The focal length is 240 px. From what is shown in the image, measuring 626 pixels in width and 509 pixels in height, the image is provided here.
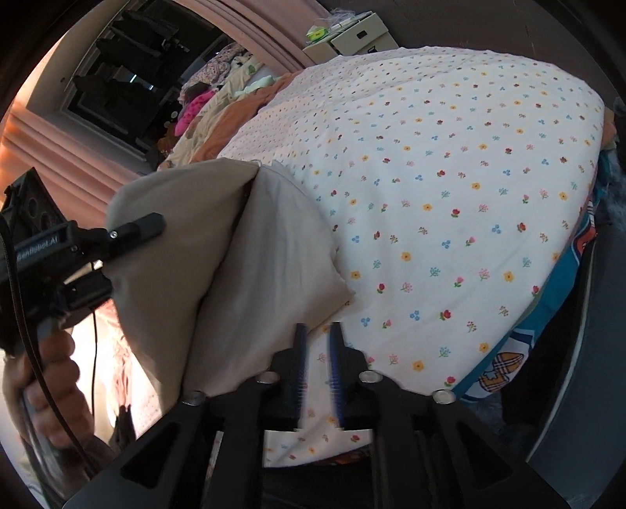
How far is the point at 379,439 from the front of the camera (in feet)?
0.162

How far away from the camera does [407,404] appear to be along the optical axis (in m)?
0.065

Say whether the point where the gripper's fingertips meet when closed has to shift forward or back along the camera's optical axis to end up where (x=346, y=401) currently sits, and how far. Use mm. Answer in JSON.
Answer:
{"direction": "back", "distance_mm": 59}

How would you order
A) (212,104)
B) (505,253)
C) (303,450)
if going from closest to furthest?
(505,253), (303,450), (212,104)

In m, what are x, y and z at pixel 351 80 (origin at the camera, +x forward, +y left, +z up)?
(0.348, -0.066, 0.358)

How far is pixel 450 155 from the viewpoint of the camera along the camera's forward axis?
6.81 inches

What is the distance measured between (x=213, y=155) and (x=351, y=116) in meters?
0.662

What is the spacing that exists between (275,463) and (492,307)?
0.749ft

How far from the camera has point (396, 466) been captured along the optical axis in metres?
0.040

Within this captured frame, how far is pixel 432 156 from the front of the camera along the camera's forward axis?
18.5 cm

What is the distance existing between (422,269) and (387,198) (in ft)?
0.243

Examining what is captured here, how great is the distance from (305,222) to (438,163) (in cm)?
13.8

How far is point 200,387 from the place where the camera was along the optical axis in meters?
0.202

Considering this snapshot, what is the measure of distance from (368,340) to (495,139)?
0.211 meters

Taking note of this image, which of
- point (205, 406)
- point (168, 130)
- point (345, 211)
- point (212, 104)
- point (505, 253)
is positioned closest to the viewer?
point (205, 406)

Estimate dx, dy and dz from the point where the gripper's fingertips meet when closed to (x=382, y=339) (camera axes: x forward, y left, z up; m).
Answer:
(0.038, -0.048, -0.015)

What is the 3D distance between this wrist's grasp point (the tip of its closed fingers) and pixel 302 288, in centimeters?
7.7

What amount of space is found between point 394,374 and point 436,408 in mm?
101

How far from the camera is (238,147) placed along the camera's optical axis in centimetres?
64.9

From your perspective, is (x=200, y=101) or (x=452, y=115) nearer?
(x=452, y=115)

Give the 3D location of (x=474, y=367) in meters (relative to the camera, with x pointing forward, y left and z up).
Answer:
(0.124, -0.104, -0.065)

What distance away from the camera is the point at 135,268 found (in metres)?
0.134

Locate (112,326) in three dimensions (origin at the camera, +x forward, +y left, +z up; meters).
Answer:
(0.924, 1.100, -0.309)

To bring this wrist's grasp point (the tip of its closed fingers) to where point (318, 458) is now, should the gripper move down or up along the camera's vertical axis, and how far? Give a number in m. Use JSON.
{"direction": "down", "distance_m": 0.127}

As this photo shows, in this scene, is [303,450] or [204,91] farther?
[204,91]

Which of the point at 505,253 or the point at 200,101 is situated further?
the point at 200,101

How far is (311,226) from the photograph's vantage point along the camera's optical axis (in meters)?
0.225
